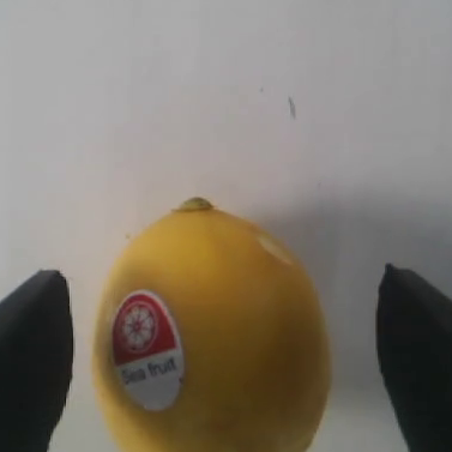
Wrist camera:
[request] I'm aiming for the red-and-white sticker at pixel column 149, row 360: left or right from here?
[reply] Left.
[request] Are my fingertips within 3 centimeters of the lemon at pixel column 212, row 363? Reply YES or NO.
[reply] YES.
